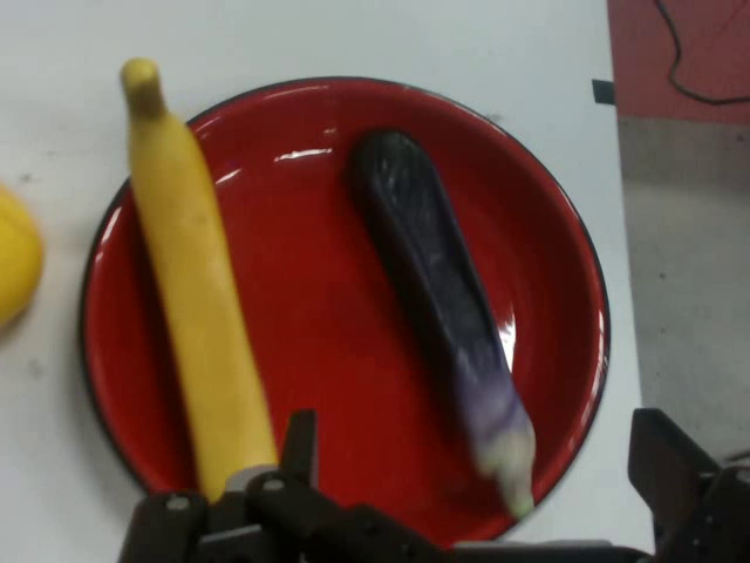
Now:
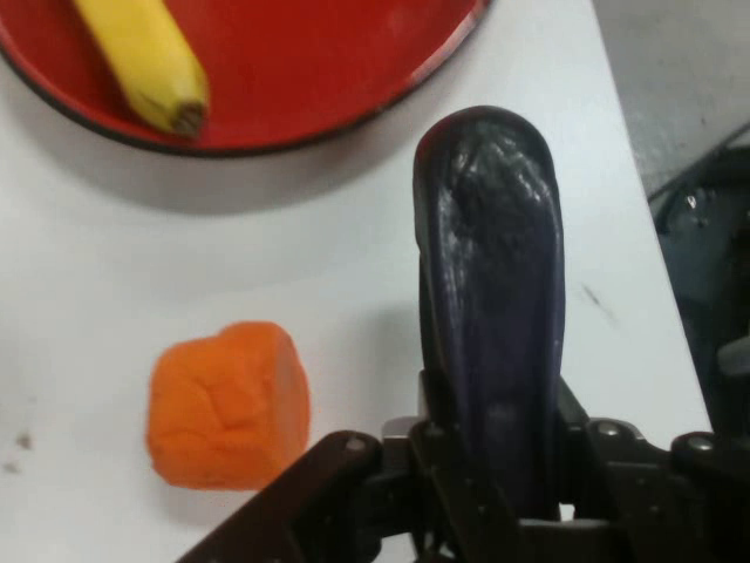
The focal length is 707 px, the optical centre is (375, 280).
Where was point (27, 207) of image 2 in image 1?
[91, 515]
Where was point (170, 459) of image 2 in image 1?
out of view
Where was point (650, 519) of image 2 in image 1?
on the gripper
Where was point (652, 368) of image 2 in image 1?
out of view
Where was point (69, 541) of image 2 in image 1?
out of view
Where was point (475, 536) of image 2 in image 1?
on the gripper
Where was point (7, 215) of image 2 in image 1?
[69, 518]
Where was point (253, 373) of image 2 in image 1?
out of view
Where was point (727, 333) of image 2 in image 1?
out of view
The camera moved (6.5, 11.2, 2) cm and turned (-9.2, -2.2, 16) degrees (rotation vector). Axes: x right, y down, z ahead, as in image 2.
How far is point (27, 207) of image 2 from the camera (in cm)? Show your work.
In image 1: (91, 515)
Lens distortion: small
With the camera's turn undone = (91, 515) rotated by (9.2, 2.2, -16) degrees = (190, 454)
Shift in y = 454 − 207 = 247 px
Pixels from centre = 454 − 280 = 174 px
Depth = (focal length × move down − pixels from centre × move ahead) ÷ shift = (707 × 11.2 − 174 × 2) ÷ 247 = (7918.4 − 348) ÷ 247 = 7570.4 ÷ 247 = 30.6 cm
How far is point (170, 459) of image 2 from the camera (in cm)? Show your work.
In image 1: out of view, so can't triangulate
Estimated depth ≈ 24.0 cm
